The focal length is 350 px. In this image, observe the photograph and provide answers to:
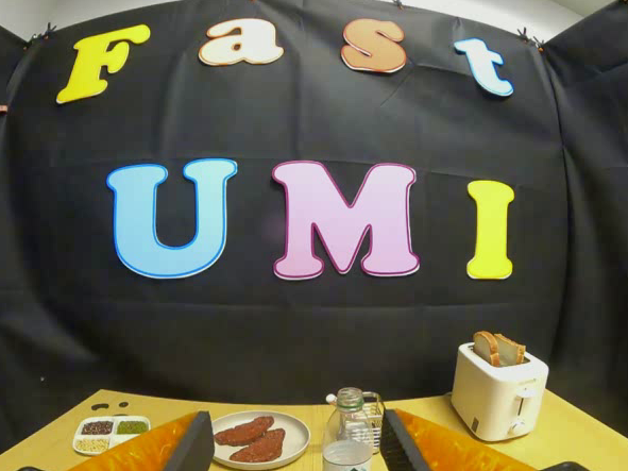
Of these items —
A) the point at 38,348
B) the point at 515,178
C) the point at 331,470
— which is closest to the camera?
the point at 331,470

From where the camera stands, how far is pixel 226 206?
77.0 centimetres

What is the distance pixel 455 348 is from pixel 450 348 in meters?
0.017

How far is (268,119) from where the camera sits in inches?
32.04

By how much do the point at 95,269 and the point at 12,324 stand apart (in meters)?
0.369

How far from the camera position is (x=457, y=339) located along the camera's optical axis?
2.646 ft

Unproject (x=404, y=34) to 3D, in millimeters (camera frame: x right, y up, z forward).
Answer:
(288, 754, 918)

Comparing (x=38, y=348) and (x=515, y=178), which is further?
(x=515, y=178)

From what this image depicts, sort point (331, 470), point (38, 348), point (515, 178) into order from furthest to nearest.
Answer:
point (515, 178) > point (38, 348) > point (331, 470)

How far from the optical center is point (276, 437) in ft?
1.678

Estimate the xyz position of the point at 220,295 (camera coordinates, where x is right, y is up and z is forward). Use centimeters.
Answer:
(-20.9, -14.9, 74.5)

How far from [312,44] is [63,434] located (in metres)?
1.251

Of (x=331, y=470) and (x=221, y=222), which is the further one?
(x=221, y=222)

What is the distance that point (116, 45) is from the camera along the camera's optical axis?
0.797 metres

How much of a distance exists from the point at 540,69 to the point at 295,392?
1.524 metres

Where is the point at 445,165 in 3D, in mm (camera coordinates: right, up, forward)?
(346, 220, 862)

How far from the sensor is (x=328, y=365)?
0.755m

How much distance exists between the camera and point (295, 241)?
777 millimetres

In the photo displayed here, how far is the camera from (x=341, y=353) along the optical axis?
0.761m

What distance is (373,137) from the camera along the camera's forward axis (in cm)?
84.3

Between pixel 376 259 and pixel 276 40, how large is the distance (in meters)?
0.757

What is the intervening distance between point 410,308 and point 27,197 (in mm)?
1073

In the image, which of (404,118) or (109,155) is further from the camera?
(404,118)
